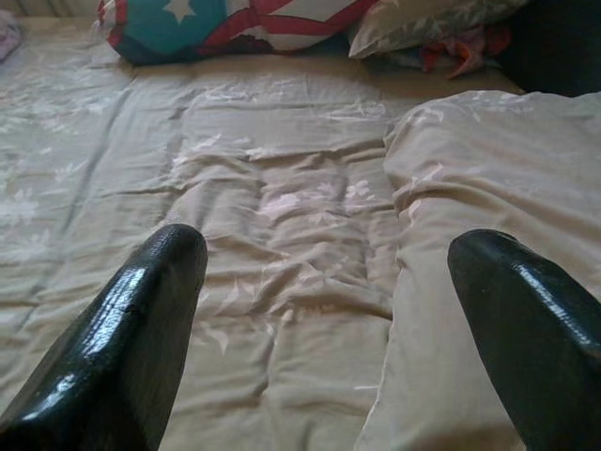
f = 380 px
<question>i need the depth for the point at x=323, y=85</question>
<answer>897 millimeters</answer>
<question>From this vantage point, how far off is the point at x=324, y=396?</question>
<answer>385 millimeters</answer>
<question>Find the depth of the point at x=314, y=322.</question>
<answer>450 millimeters</answer>
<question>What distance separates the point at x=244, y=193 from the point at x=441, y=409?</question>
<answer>447 millimeters</answer>
